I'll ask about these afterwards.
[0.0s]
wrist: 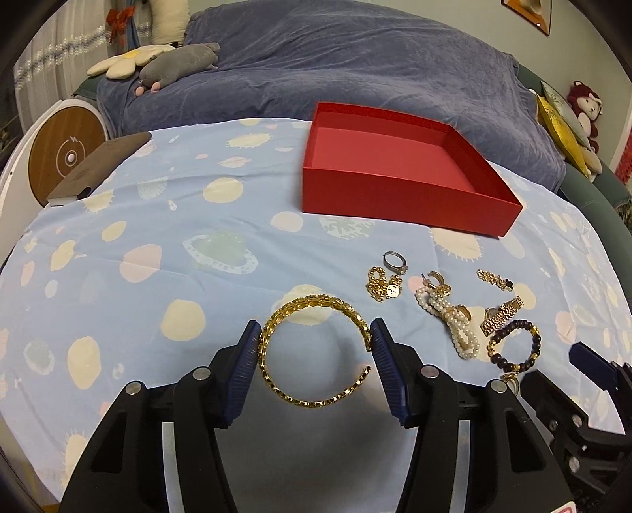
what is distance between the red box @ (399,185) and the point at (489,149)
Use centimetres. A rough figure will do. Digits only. 85
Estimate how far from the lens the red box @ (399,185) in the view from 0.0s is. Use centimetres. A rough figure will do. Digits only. 20
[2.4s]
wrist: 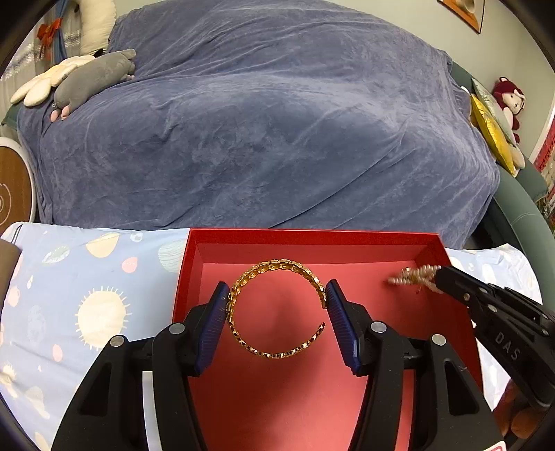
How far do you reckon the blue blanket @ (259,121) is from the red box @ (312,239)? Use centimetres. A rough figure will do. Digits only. 45
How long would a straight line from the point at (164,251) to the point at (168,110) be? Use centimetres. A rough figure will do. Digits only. 49
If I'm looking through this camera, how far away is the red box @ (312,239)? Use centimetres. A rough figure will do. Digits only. 17
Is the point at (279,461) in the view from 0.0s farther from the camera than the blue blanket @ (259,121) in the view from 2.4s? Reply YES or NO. NO
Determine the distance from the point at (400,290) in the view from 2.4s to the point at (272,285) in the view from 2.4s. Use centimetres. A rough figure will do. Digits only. 13
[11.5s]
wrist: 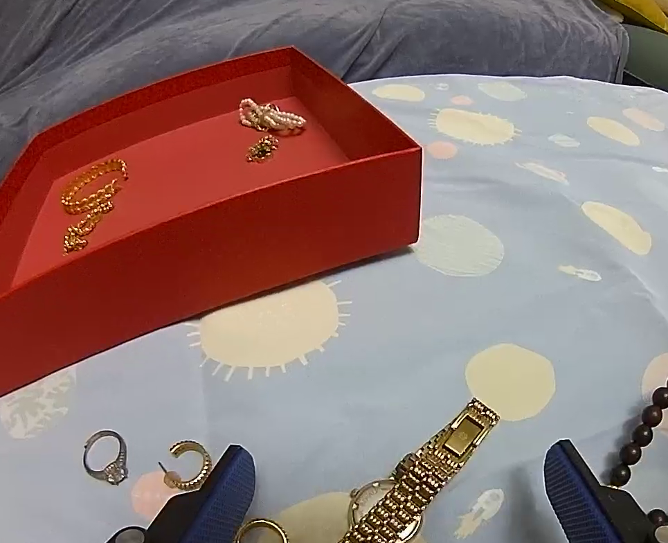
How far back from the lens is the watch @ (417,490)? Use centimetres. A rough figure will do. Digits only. 11
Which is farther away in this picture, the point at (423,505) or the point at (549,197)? point at (549,197)
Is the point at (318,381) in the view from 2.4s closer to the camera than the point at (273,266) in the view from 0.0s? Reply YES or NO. YES
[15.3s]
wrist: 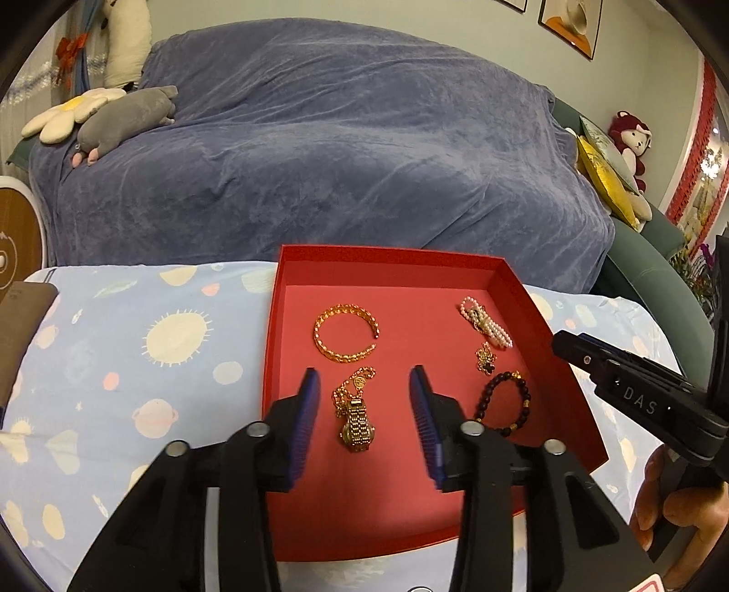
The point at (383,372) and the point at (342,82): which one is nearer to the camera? point at (383,372)
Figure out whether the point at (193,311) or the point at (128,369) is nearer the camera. point at (128,369)
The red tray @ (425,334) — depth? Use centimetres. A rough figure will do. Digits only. 26
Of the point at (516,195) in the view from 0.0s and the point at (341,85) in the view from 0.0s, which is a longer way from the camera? point at (341,85) in the view from 0.0s
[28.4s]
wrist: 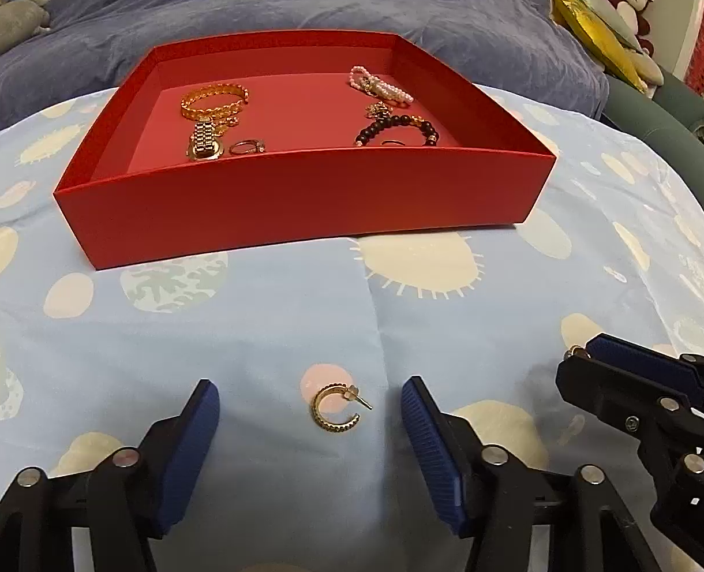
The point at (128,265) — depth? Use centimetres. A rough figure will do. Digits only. 14
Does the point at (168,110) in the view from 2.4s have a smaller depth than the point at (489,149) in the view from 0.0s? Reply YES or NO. YES
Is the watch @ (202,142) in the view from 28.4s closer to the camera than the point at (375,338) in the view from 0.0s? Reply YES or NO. NO
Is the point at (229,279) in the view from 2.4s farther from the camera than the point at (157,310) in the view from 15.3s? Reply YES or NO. NO
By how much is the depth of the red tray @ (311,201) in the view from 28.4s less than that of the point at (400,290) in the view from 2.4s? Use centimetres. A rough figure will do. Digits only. 4
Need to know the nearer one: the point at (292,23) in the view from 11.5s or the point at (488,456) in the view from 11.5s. point at (488,456) in the view from 11.5s
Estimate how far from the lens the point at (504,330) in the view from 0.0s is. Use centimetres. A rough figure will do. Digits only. 16
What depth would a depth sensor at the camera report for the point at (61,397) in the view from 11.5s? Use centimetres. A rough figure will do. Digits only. 16
